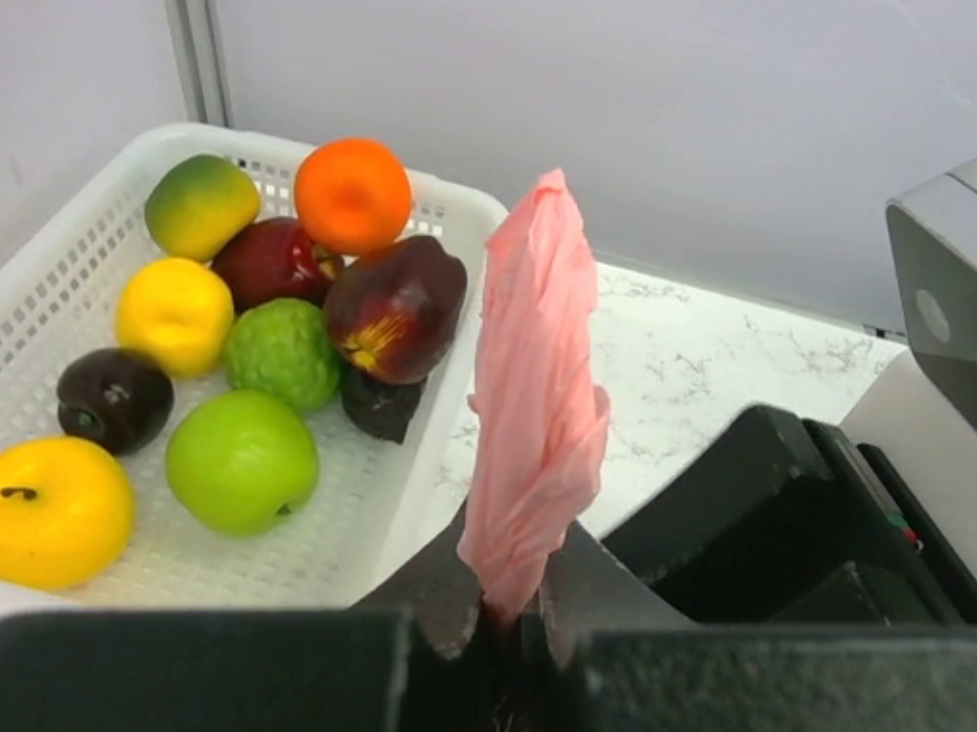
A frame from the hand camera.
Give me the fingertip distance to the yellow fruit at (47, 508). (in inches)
12.8 inches
